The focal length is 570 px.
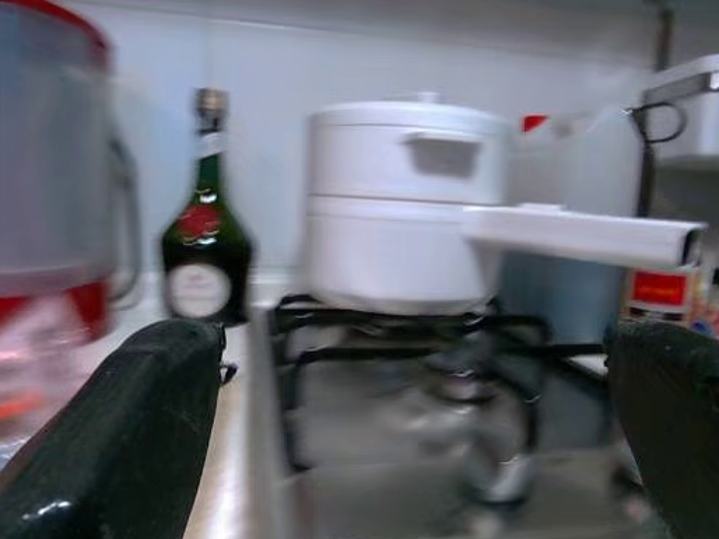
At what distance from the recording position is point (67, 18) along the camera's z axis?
18.25 inches

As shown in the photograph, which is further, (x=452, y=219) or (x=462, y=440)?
(x=452, y=219)

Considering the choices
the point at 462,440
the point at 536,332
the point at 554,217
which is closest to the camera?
the point at 462,440

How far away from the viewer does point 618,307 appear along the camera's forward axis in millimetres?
559

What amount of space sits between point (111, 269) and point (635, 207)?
0.544m

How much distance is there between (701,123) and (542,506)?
0.576 meters

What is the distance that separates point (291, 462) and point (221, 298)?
338 mm

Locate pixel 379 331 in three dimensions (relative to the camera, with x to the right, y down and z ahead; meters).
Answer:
(0.017, 0.052, 0.481)

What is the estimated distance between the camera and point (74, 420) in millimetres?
64

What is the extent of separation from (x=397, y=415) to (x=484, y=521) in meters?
0.100

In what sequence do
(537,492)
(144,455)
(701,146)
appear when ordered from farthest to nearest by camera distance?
(701,146) > (537,492) > (144,455)

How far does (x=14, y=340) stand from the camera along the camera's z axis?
237mm

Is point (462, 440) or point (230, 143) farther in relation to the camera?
point (230, 143)

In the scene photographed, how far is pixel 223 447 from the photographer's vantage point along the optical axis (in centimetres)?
29.7

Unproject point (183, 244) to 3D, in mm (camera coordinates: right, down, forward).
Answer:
(-174, -25, 564)

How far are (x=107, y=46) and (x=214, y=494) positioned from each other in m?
0.449

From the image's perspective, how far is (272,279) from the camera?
672mm

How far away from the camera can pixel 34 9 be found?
43.3 centimetres

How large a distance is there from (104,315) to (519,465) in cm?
43.1

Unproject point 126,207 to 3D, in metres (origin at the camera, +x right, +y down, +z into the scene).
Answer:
(-0.263, -0.069, 0.644)

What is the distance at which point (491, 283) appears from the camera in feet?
1.664

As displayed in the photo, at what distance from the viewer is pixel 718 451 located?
0.224 feet
